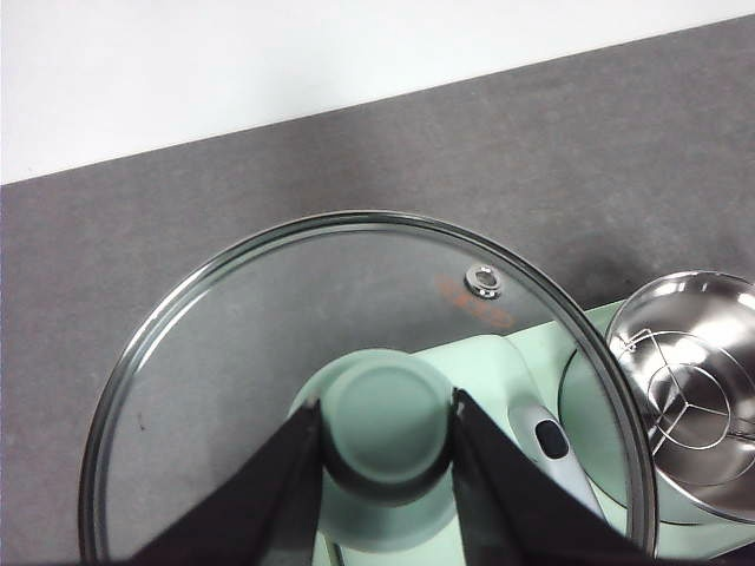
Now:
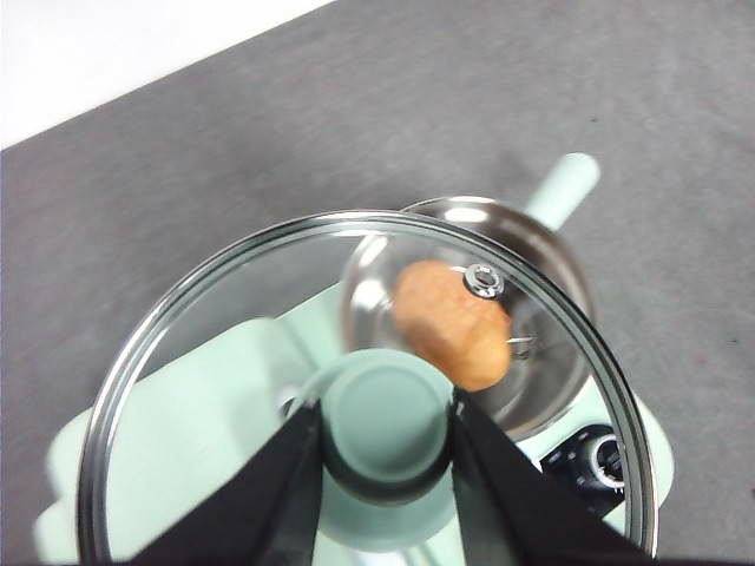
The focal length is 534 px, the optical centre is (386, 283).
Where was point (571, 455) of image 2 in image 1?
out of view
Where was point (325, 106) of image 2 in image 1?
[553, 150]
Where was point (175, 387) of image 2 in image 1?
hidden
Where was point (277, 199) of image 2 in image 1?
[496, 227]
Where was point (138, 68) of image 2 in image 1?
[396, 82]
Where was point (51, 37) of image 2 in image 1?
[348, 41]
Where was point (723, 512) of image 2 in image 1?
out of view
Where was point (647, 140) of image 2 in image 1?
out of view
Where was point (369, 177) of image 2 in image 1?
[586, 226]
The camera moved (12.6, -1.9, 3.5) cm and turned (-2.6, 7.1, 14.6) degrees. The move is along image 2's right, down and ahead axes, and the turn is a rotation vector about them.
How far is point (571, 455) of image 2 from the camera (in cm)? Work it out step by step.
Match in image 1: out of view, so can't triangulate
Depth by eye ≈ 36.6 cm
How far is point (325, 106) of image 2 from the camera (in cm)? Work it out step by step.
Match in image 1: (553, 150)
Lens distortion: small
Without the rotation = (553, 150) rotated by (2.6, -7.1, -14.6) degrees = (444, 99)
Shift in x = 444 - 325 = 119 px
Pixels from centre = 444 - 386 = 58 px
Depth = (focal length * move right - pixels from centre * move ahead) / shift = (534 * 12.6 - 58 * 3.5) / 119 = (6728.4 - 203) / 119 = 6525.4 / 119 = 54.8 cm
